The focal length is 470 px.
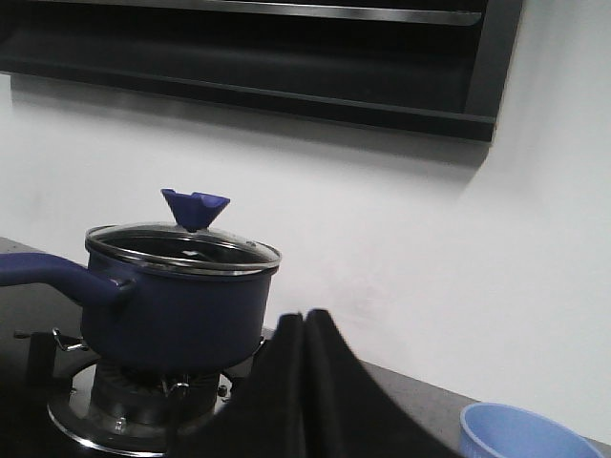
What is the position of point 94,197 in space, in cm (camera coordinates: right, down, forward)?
(-37.5, -3.8, 82.0)

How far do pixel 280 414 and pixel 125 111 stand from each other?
2.651 feet

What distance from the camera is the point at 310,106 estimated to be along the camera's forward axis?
585 millimetres

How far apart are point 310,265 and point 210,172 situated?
0.715 ft

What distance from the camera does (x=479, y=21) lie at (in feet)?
1.654

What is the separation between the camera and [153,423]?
1.256 feet

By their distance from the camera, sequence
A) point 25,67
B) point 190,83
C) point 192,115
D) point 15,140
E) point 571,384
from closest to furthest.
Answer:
1. point 571,384
2. point 190,83
3. point 192,115
4. point 25,67
5. point 15,140

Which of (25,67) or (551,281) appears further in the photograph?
(25,67)

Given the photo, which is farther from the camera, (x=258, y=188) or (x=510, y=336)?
(x=258, y=188)

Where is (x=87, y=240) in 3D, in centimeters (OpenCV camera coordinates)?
(-18.3, 1.8, 38.8)

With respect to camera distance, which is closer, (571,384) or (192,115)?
(571,384)

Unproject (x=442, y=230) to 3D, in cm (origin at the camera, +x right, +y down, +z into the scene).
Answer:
(16.8, 1.5, 58.9)

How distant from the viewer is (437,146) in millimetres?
588

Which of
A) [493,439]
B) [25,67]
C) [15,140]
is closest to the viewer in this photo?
[493,439]

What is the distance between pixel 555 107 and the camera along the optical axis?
53.2cm

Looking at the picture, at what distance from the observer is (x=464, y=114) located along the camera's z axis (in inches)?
20.04

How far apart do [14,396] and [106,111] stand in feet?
1.746

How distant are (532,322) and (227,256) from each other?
1.210ft

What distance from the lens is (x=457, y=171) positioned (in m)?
0.579

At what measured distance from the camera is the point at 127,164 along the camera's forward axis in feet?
2.587

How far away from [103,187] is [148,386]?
0.514m

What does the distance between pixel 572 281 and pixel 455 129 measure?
21.8cm

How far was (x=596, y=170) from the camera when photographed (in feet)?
1.700
